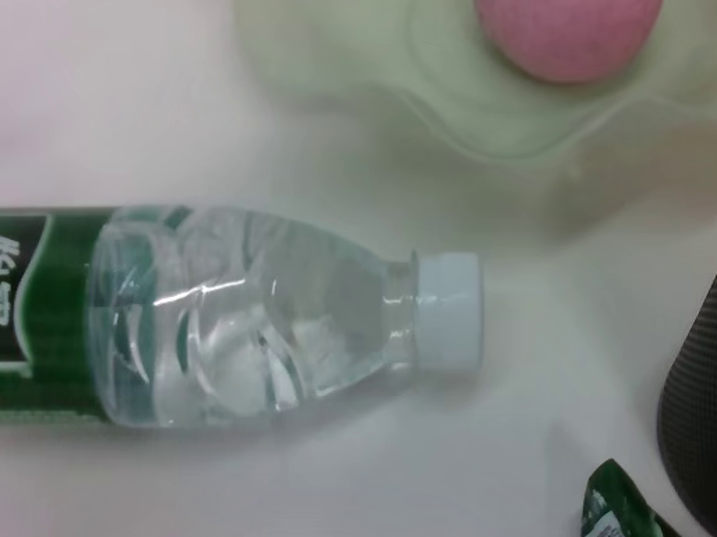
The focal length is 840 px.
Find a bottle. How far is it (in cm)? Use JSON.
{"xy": [147, 318], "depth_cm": 21.0}
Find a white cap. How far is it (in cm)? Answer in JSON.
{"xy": [451, 281], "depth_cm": 22.3}
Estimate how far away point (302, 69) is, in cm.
31.8
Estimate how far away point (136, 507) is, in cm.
24.0
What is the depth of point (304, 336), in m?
0.218
